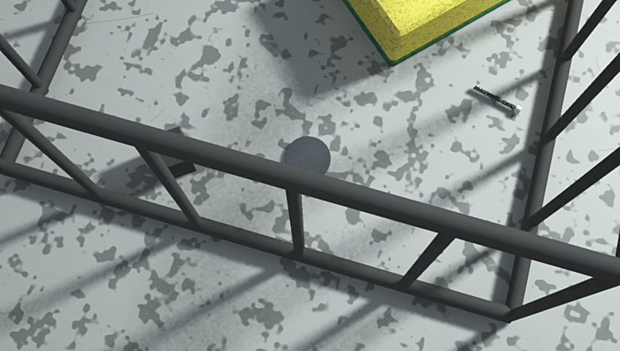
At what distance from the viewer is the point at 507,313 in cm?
31.9

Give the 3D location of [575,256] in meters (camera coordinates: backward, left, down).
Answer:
(-0.201, -0.079, 0.024)

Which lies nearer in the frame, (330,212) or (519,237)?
(519,237)

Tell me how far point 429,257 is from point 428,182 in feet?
0.343

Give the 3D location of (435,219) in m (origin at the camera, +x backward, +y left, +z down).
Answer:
(-0.205, -0.038, 0.013)

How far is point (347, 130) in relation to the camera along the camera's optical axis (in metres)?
0.356

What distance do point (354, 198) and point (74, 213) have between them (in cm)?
19.1

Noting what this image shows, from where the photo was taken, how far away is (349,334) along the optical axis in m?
0.325

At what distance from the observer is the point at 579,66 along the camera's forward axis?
1.203ft

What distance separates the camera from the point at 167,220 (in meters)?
0.334

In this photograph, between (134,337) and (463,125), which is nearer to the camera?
(134,337)

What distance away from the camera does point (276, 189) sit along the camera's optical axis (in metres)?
0.347

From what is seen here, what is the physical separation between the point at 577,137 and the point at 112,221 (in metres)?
0.244

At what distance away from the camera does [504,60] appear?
36.8 centimetres

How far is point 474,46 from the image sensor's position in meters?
0.371

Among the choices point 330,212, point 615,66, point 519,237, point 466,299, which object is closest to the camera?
point 519,237

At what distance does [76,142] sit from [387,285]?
17.6 cm

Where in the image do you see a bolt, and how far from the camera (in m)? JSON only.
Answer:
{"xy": [496, 98], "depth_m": 0.358}
